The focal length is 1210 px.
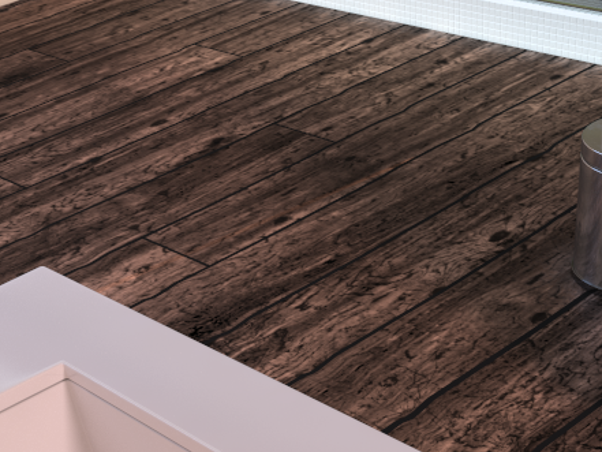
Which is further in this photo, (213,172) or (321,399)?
(213,172)

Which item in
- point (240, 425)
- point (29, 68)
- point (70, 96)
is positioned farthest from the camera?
point (29, 68)

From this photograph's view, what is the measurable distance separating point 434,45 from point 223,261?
1.29 m

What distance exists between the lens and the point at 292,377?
6.72 feet

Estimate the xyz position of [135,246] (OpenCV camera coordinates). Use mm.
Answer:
(-345, 43, 2519)

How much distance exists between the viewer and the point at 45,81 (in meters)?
3.46

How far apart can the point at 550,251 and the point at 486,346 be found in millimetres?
355

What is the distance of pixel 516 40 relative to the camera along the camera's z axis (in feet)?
11.1

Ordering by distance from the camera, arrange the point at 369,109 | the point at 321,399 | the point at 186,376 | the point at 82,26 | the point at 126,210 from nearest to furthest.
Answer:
1. the point at 186,376
2. the point at 321,399
3. the point at 126,210
4. the point at 369,109
5. the point at 82,26

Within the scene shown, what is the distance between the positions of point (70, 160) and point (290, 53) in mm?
829

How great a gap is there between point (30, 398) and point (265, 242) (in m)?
1.59

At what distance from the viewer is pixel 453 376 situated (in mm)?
2019

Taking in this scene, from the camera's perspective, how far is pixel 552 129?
289cm

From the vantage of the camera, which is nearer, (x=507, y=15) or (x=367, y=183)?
(x=367, y=183)

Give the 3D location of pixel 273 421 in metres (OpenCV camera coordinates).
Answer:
(-0.02, 0.14, 0.83)

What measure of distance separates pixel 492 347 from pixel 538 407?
0.19 meters

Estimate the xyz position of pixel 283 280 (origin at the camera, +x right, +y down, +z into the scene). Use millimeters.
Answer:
(-35, 106, 2345)

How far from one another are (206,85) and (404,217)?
984 millimetres

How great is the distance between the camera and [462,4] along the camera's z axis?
136 inches

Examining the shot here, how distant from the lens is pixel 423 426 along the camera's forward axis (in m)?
1.90

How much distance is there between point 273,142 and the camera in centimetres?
294

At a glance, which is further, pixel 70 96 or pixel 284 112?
pixel 70 96

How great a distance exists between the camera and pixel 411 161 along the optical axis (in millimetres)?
2784
